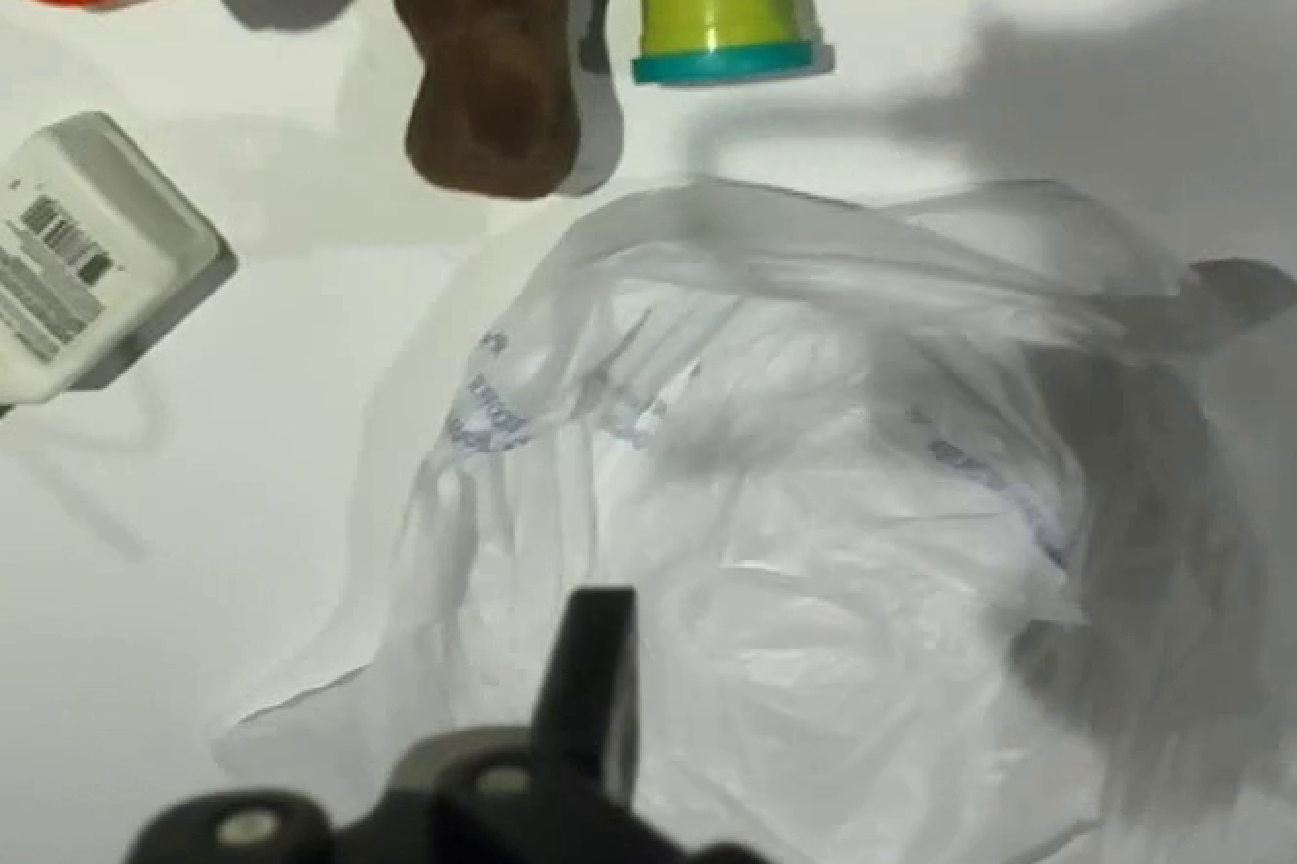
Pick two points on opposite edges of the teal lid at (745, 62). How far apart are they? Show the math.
True size ≈ 5.0 cm
Edge pixels: (632, 72), (815, 57)
Apparent size = sqrt((815 - 632)^2 + (72 - 57)^2) = 184 px
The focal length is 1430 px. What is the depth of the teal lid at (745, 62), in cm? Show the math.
Depth = focal length * true size / apparent size = 1430 * 5.0 / 184 = 38.9 cm
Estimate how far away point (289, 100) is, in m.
0.428
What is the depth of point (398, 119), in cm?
42.9
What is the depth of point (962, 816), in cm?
50.7
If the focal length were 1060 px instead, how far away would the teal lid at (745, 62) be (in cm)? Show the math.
Depth = focal length * true size / apparent size = 1060 * 5.0 / 184 = 28.8 cm
